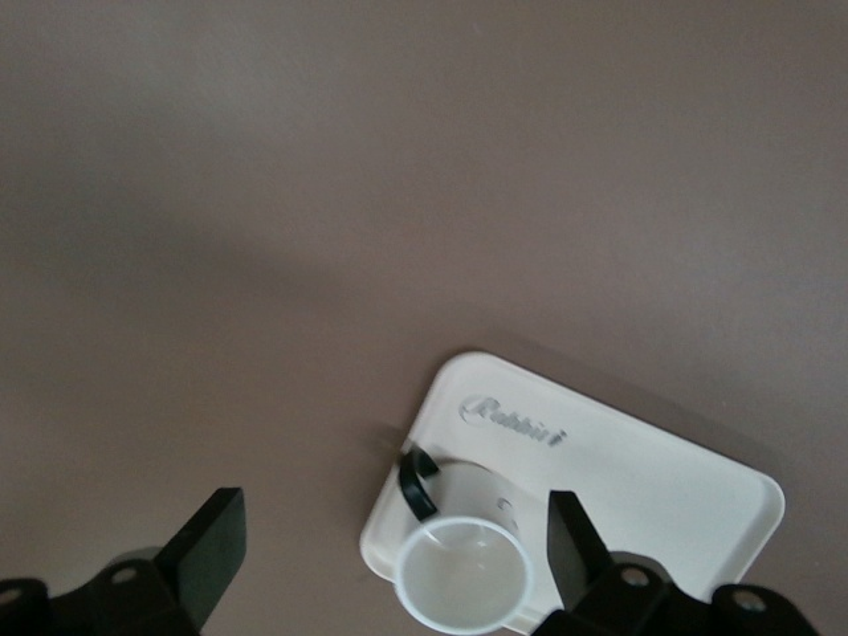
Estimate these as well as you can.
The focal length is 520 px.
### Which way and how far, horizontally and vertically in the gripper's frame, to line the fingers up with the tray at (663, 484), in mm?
Move the gripper 203 mm to the right and 92 mm down.

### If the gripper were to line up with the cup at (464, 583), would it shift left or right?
I'm going with right.

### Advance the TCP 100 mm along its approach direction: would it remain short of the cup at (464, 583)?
yes

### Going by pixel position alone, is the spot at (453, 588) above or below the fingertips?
In the image, the spot at (453, 588) is below the fingertips.

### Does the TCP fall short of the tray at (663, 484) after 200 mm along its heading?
yes

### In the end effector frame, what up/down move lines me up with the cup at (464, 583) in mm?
It's 160 mm down.

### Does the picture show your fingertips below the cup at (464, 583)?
No.

